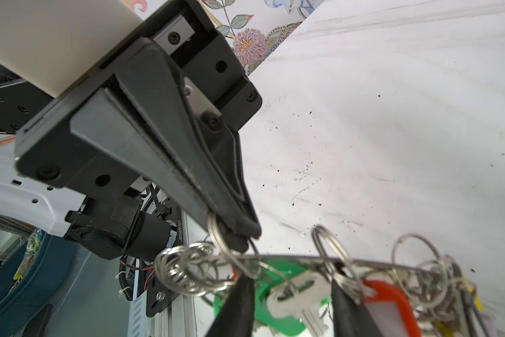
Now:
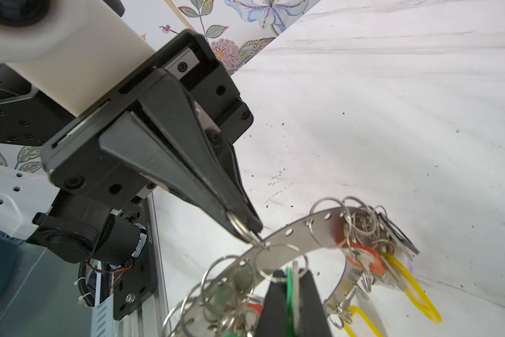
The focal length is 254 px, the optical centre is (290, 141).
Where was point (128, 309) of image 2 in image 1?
[159, 306]
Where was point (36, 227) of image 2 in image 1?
[68, 224]
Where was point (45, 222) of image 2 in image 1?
[76, 220]
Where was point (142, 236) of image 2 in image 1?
[173, 233]
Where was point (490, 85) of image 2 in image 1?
out of view
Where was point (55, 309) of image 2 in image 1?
[101, 300]
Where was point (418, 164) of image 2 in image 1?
[478, 152]
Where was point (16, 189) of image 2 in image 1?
[49, 189]
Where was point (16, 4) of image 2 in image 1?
moved
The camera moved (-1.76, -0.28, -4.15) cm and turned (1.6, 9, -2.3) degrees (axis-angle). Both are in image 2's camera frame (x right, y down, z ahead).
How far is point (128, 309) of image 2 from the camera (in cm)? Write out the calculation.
Same point in image 1: (159, 306)
Lens distortion: small, but non-square pixels can throw off triangulation
Estimated depth ≈ 35.7 cm
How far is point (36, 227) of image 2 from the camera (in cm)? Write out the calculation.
Same point in image 1: (68, 224)
Lens distortion: small
With the camera's turn undone = (68, 224) rotated by (-1.6, -9, 2.3) degrees = (-22, 236)
Disparity in x = -22 - 36 = -58 px
Pixels from centre = -22 - 290 = -312 px
Depth = (focal length × move right - pixels from centre × move ahead) / disparity = (254 × (-1.76) - (-312) × (-4.15)) / (-58) = (-447.04 - 1294.8) / (-58) = -1741.84 / (-58) = 30.0 cm
